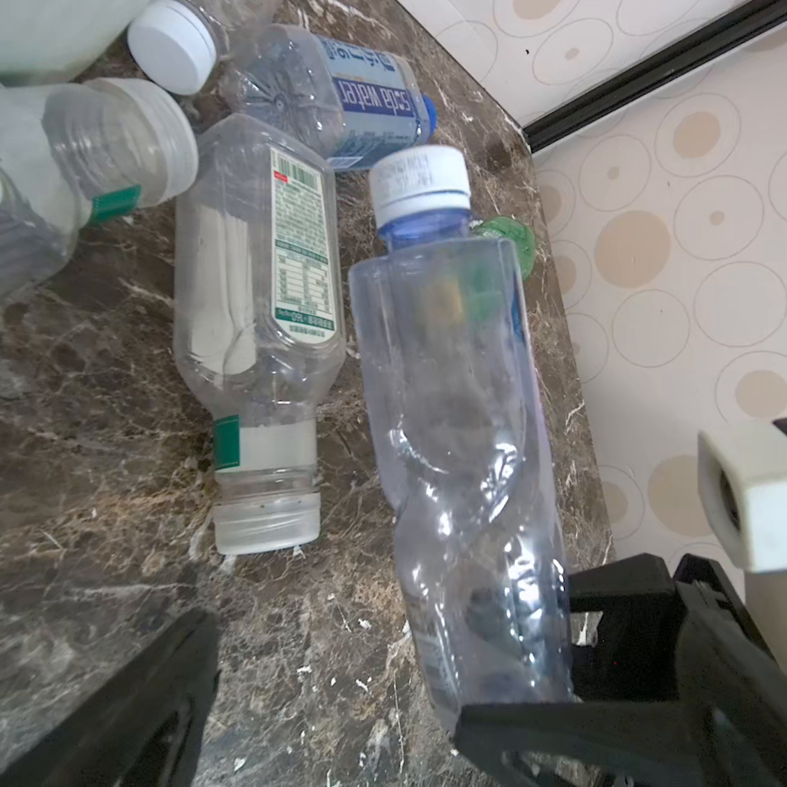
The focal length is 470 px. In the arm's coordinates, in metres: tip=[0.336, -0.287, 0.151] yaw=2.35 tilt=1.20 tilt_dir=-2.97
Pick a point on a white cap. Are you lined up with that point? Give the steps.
White cap: at (420, 178)
Spot straight below the gripper: (117, 619)
Offset right in the picture ≈ -0.008 m (measured in the arm's xy plane; from this camera angle, the point appears right of the landing spot)
Offset up in the picture ≈ 0.107 m
Picture right, in the arm's axes = (cos(yaw), sin(yaw)) = (cos(2.35), sin(2.35)) = (-0.703, 0.711)
Picture up, in the arm's axes = (-sin(yaw), cos(yaw)) = (-0.711, -0.703)
Move = offset right × picture right + offset up × picture up = -0.008 × (-0.703, 0.711) + 0.107 × (-0.711, -0.703) = (-0.070, -0.081) m
New position = tip + move = (0.336, -0.287) + (-0.070, -0.081) = (0.266, -0.368) m
Distance to move = √((-0.070)² + (-0.081)²) = 0.107 m
Lined up (within 0.02 m)? 0.107 ≥ 0.02, so no
